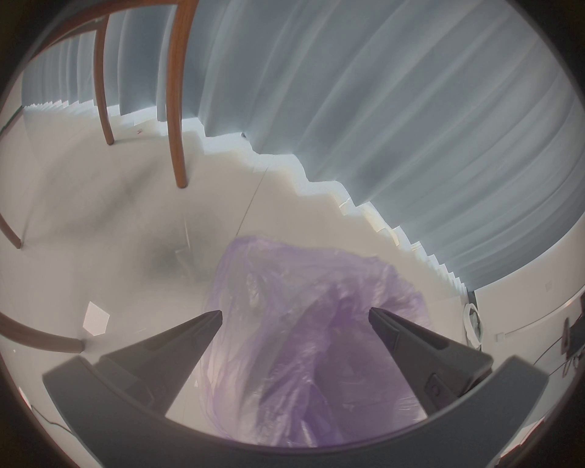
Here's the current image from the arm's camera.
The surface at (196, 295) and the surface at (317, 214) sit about 39.6 cm from each other.
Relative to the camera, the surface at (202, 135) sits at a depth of 43.4 cm.
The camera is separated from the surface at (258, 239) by 37.2 cm.
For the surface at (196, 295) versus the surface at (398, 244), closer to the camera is the surface at (196, 295).
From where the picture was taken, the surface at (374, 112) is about 30.2 cm away.
